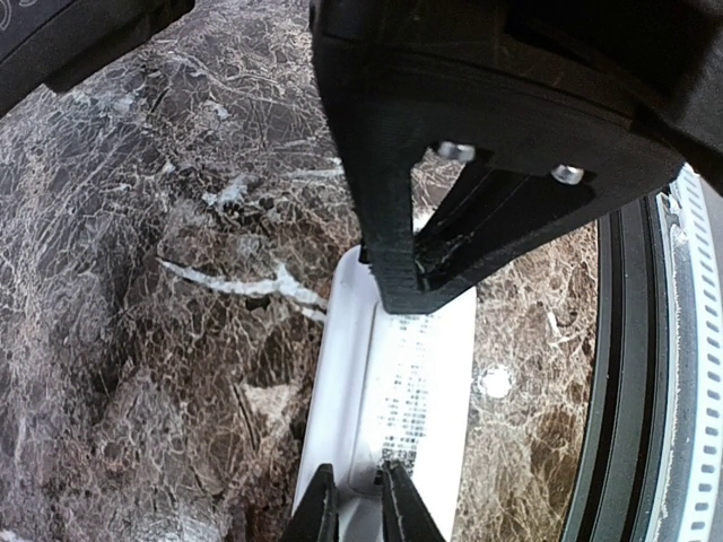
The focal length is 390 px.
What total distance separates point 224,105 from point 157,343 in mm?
109

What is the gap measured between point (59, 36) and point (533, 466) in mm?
176

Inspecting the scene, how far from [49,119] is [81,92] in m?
0.022

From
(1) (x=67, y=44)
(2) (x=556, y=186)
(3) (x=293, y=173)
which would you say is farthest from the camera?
(3) (x=293, y=173)

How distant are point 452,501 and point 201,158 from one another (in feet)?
0.512

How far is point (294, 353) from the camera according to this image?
12.6 centimetres

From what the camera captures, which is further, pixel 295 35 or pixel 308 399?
pixel 295 35

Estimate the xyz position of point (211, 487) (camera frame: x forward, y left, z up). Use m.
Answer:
(0.105, 0.044, -0.068)

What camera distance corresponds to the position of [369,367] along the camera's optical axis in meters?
0.106

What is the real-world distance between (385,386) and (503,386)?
0.058 meters

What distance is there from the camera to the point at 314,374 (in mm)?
125

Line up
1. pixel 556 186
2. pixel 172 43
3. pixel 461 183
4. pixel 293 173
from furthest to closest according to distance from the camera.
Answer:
pixel 172 43 → pixel 293 173 → pixel 461 183 → pixel 556 186

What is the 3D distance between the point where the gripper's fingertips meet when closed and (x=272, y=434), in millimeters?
36

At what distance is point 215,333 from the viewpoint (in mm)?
124

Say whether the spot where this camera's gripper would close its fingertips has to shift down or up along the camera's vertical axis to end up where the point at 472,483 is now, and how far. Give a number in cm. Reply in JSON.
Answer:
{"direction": "down", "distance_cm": 2.1}

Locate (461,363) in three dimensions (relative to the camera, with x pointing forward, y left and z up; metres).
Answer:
(0.113, -0.033, -0.027)

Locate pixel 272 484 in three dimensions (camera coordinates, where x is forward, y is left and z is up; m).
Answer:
(0.109, 0.025, -0.067)

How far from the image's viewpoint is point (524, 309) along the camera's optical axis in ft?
0.486

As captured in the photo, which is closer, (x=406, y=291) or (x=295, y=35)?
(x=406, y=291)

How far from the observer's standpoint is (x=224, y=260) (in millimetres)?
134

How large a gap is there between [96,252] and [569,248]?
20.5 centimetres

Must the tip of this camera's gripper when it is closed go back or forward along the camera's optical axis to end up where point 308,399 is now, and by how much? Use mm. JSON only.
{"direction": "forward", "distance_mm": 29}

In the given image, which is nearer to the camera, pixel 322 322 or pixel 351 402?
pixel 351 402

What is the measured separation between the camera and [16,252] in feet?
0.385

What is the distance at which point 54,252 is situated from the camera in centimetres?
12.1

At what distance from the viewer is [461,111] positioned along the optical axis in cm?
4.4

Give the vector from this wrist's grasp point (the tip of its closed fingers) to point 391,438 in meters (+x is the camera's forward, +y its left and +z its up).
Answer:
(0.007, -0.008, 0.009)
